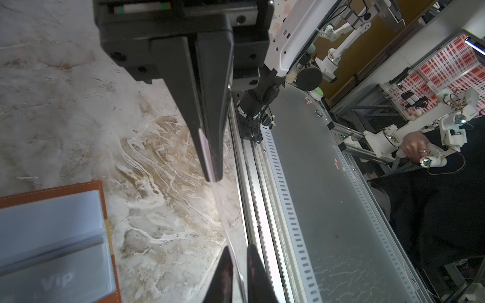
Please determine whether the tan card holder at pixel (47,225) is within 0.16 meters of the gripper's fingertips in straight-line distance. Reply YES or NO.
Answer: NO
Give the sideways direction in the photo in which the grey Vip card at pixel (58,278) must be moved to align with the gripper.
Answer: Right
Is 0.1 meters of forward travel too little to carry the fingertips to the point where they line up with the grey Vip card at pixel (58,278)? Reply YES or NO.
Answer: NO
With the grey Vip card at pixel (58,278) as the fixed target, is the tan card holder at pixel (47,225) moved down or up in the image?
Answer: Down
